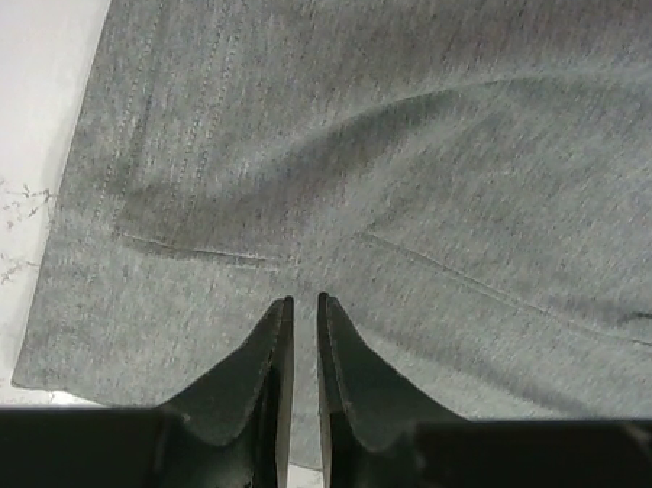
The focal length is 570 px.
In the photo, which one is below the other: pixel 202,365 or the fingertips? pixel 202,365
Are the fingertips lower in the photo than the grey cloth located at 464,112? yes
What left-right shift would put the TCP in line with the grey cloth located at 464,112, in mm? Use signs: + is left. -55
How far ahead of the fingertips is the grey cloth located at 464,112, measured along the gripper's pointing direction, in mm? 76
